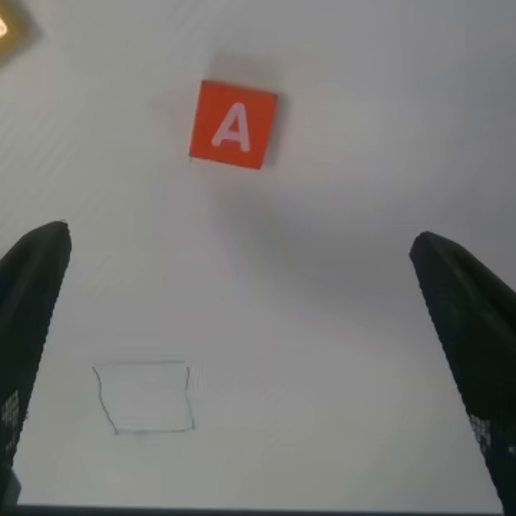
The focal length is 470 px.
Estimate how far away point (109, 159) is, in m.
0.204
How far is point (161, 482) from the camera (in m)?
0.278
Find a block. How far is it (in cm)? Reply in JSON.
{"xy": [234, 112], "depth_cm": 18.1}
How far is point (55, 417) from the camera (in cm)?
26.1
